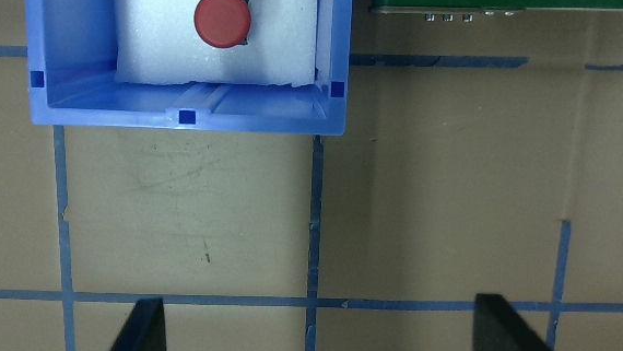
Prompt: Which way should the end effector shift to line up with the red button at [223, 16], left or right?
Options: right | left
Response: left

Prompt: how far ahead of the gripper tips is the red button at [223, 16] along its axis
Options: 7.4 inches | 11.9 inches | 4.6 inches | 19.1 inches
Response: 7.4 inches

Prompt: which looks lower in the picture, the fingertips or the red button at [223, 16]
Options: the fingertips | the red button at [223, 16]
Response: the fingertips

